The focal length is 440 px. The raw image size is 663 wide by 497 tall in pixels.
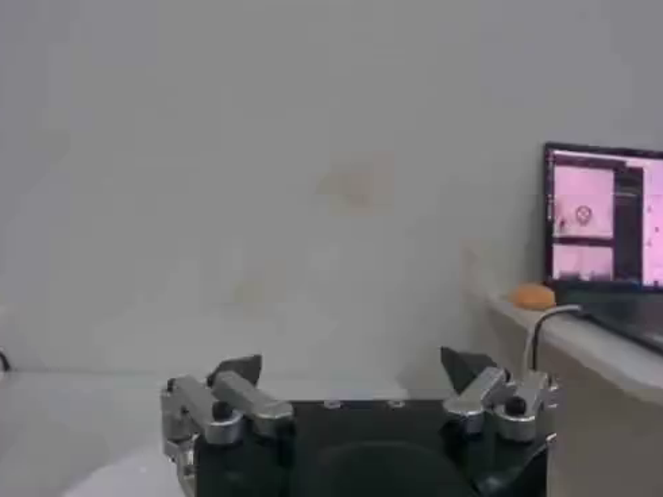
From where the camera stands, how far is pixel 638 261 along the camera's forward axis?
2.389ft

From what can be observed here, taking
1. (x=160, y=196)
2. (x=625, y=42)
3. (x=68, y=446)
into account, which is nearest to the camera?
(x=68, y=446)

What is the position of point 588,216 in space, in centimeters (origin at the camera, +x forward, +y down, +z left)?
(72.4, -5.2, -42.5)

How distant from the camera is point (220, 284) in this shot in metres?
0.685

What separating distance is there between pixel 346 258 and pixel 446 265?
0.552 ft

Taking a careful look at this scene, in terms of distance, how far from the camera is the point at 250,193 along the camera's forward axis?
2.213ft

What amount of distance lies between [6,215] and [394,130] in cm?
59.8

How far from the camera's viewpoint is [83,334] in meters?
0.669

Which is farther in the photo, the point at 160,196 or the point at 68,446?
the point at 160,196

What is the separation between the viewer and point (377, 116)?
687mm

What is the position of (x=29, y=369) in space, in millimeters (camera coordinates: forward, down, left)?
(666, 185, 464)

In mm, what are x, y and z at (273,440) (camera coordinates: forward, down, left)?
(122, 54, 16)

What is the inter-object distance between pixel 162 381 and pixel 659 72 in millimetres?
960

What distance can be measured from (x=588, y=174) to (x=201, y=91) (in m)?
0.634

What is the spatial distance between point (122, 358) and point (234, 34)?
0.519 meters

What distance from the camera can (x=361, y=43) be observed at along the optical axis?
0.671m

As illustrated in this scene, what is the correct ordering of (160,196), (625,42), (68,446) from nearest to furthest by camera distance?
(68,446), (160,196), (625,42)

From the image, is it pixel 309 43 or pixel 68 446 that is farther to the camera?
pixel 309 43

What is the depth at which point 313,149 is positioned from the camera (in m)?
0.679

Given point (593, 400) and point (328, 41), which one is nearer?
point (328, 41)

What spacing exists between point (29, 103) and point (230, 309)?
41.2cm

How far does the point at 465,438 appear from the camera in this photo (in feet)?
0.406

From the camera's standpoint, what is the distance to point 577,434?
75.9 centimetres
